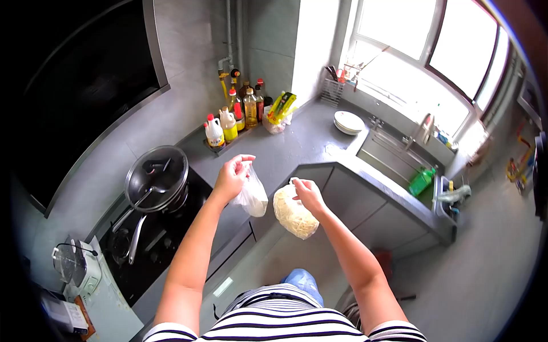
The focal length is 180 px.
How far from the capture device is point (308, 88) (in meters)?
1.14

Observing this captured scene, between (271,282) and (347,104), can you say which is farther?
(271,282)

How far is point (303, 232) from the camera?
0.55 meters

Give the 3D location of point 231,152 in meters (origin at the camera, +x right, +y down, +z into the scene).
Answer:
(-0.260, -0.132, 0.905)

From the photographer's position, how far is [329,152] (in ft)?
3.14

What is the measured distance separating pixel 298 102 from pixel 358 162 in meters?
0.59

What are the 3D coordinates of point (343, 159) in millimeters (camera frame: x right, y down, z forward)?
(349, -98, 927)

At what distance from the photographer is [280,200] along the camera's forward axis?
60.0 centimetres

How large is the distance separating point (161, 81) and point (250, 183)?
579mm

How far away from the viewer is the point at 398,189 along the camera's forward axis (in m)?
0.85

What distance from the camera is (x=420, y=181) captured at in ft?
3.19

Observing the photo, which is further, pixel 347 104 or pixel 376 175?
pixel 347 104

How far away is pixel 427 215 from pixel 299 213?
815mm

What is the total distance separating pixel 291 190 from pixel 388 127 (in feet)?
3.15

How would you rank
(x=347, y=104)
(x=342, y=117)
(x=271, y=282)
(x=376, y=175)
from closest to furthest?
(x=376, y=175) < (x=342, y=117) < (x=347, y=104) < (x=271, y=282)

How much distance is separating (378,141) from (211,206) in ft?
4.09

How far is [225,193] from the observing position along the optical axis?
37.0cm

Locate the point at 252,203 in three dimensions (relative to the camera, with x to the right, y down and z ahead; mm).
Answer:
(-94, 87, 582)

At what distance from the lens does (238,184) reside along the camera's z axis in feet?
1.27

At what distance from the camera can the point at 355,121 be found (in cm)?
106.3

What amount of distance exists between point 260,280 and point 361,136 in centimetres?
151.8

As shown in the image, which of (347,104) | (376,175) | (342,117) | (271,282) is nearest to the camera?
(376,175)
